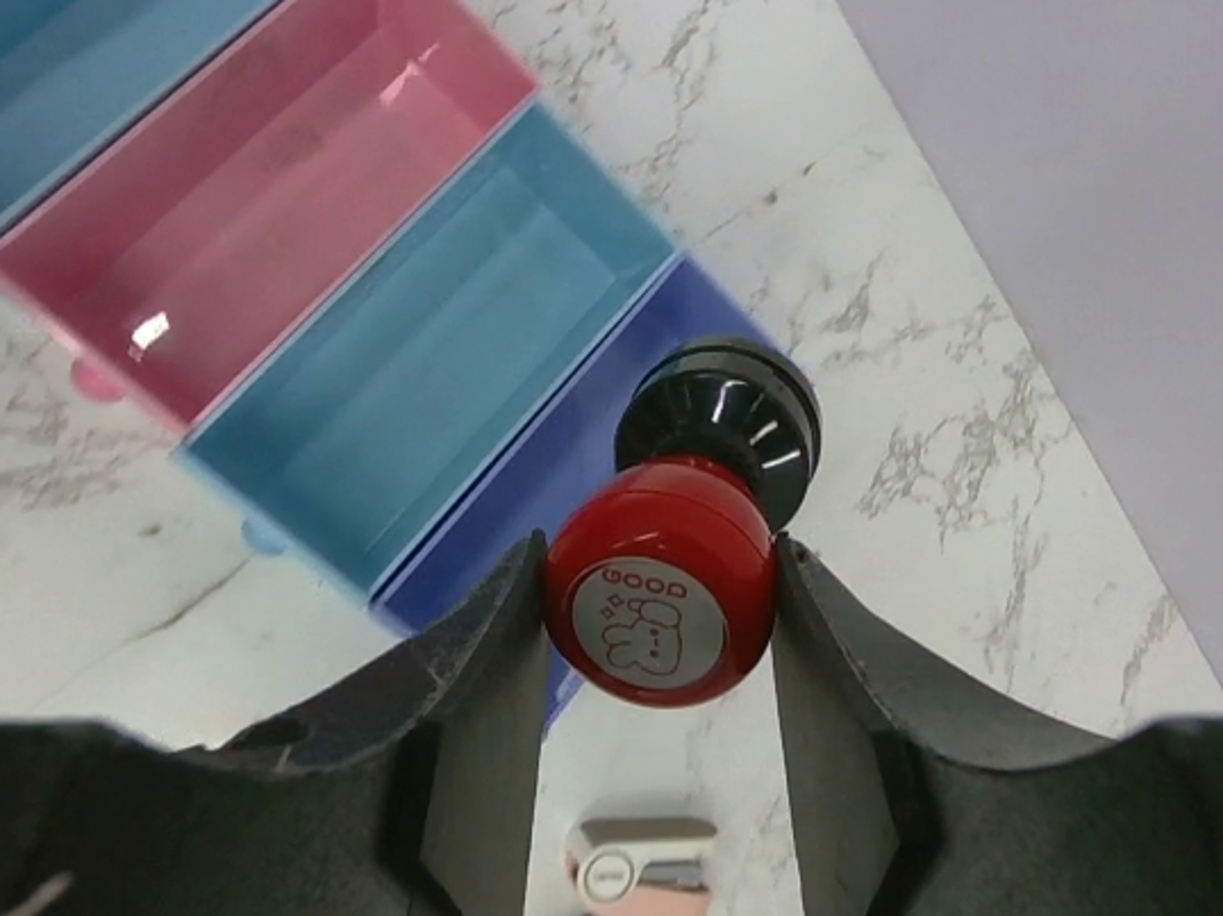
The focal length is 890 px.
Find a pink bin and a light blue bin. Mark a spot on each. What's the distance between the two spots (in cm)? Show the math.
Pink bin: pixel (219, 221), depth: about 33.4 cm
Light blue bin: pixel (408, 382), depth: about 35.6 cm
Difference across the image: about 8.8 cm
Depth difference = 35.6 - 33.4 = 2.2 cm
Distance = sqrt(difference across the image^2 + depth difference^2) = sqrt(8.8^2 + 2.2^2) = 9.1 cm
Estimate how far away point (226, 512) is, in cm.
33.6
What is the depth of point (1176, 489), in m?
0.456
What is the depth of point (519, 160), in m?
0.353
